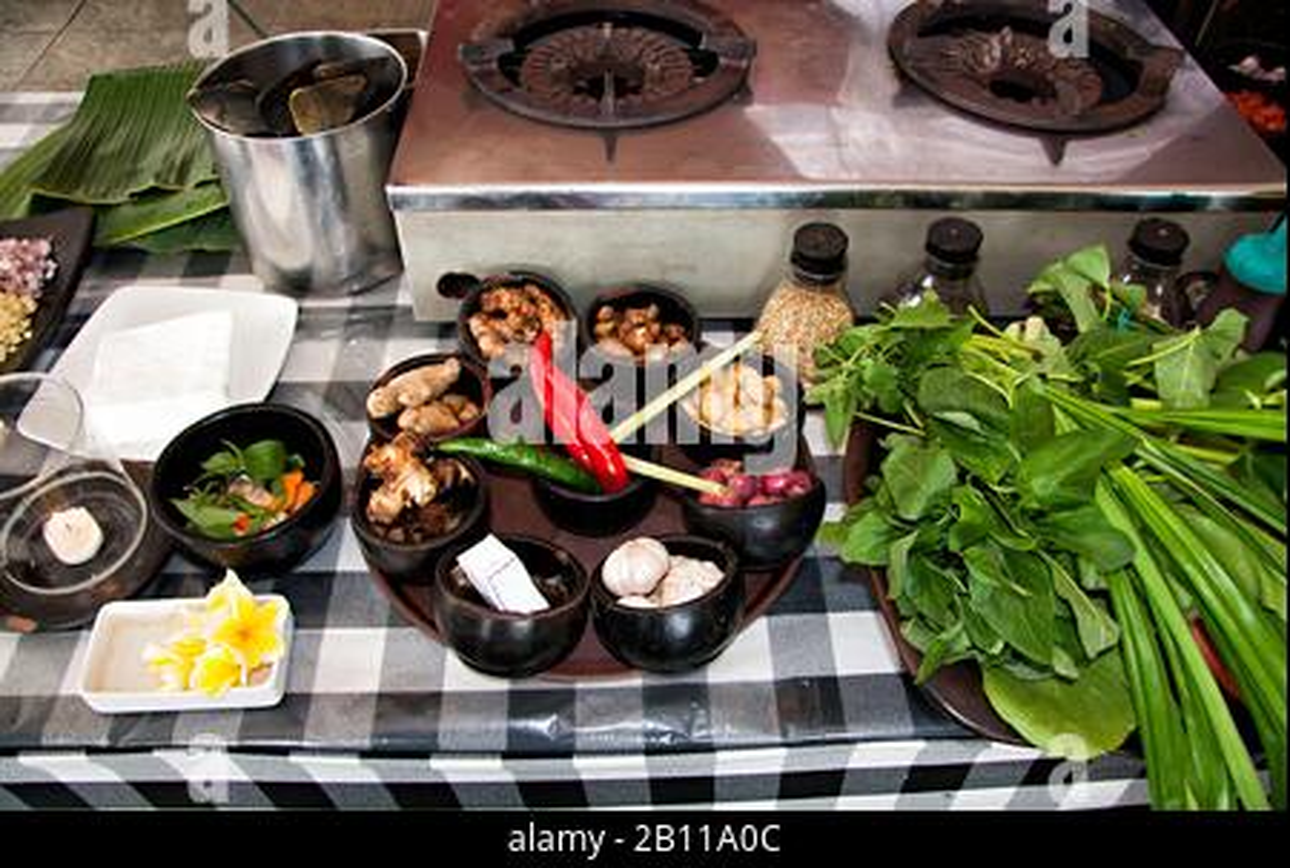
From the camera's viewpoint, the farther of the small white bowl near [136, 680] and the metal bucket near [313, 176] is the metal bucket.
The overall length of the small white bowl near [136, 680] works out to 145 mm.
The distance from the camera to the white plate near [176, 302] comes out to 1295 mm.
